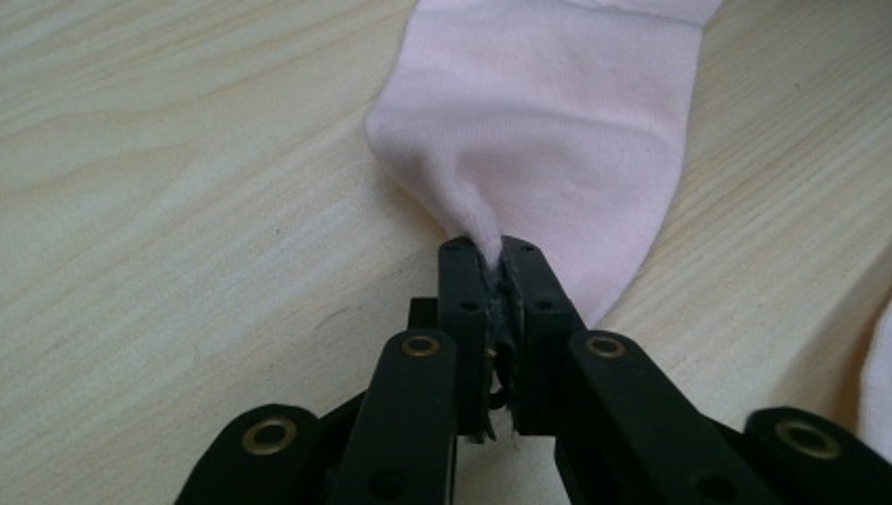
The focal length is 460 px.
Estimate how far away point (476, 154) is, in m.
0.10
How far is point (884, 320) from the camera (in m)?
0.12
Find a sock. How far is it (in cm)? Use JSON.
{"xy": [529, 120], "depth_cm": 10.4}
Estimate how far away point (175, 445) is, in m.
0.10
